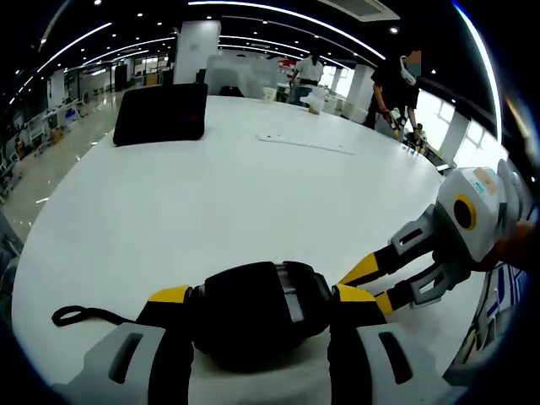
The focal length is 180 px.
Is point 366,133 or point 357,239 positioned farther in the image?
point 366,133

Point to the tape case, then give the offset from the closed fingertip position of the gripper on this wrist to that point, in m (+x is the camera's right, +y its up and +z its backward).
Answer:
[253,325], offset (-0.009, 0.006, 0.050)

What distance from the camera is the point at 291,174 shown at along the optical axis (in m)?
0.324

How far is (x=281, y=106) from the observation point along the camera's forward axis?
0.835 meters

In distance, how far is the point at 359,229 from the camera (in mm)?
248

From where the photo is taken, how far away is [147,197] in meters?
0.212

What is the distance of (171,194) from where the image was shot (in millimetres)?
227

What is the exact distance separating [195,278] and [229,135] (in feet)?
1.170

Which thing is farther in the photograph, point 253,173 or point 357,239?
point 253,173

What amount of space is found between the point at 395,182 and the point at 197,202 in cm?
52.7

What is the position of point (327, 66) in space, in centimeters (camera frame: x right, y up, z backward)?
(232.3, 528.0, -488.5)

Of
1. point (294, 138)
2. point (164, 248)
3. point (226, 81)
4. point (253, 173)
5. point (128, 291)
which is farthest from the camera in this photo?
point (226, 81)

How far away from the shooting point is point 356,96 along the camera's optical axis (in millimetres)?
4464

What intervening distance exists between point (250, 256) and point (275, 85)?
1.073 metres

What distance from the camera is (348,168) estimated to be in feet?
1.328

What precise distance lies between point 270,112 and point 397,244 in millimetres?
696

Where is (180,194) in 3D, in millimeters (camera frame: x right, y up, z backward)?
(-121, 17, -230)

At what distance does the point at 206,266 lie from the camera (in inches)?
6.47
